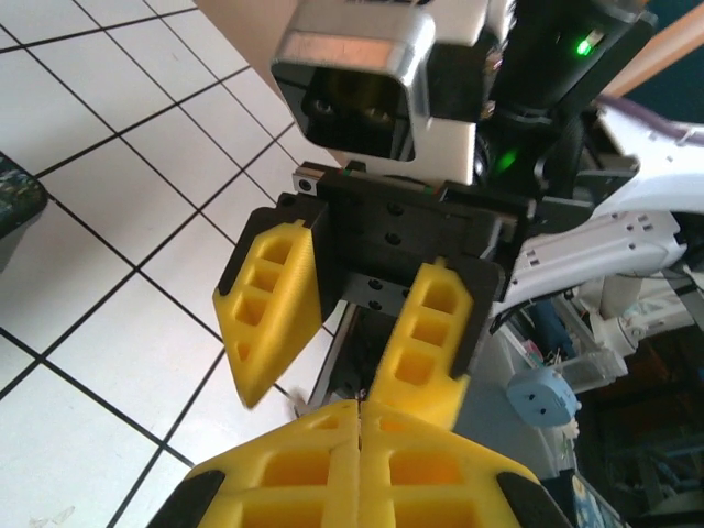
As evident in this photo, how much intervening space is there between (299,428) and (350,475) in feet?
0.056

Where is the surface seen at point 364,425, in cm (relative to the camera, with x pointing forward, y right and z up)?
(7.9, 0.3, -2.9)

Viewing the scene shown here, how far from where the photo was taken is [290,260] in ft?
0.507

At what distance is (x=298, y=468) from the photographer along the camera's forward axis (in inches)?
2.84

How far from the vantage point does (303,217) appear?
6.43 inches

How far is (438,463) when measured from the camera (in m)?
0.071

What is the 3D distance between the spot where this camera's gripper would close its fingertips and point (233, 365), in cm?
6.2

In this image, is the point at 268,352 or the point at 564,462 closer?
the point at 268,352

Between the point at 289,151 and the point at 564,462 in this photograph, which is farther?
the point at 564,462

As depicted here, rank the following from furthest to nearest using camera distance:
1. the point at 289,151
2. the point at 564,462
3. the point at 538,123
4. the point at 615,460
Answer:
the point at 615,460
the point at 564,462
the point at 289,151
the point at 538,123

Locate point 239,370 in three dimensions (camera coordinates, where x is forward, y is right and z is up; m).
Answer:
(0.140, -0.036, -0.033)

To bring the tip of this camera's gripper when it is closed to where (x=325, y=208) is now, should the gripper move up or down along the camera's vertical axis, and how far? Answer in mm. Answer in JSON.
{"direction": "up", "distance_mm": 57}

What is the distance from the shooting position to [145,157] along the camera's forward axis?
419mm

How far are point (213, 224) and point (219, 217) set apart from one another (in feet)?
0.042

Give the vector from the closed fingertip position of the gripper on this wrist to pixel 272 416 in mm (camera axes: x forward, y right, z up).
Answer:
(293, -71, -99)

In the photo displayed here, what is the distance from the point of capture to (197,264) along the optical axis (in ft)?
1.328

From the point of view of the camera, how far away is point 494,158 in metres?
0.234

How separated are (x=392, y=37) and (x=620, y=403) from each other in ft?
13.379

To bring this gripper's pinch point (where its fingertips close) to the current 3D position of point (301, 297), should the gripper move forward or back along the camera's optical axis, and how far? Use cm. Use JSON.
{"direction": "forward", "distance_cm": 7.1}

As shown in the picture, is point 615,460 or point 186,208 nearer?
point 186,208

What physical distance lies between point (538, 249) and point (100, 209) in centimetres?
39.7

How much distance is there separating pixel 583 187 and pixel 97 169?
37.7 centimetres

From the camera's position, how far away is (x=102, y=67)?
0.431 m

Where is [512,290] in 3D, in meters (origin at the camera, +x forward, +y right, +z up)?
(0.419, 0.156, -0.023)

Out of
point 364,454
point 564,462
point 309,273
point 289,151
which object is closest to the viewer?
point 364,454

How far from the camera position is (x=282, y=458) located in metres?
0.071

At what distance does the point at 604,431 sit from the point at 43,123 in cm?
401.8
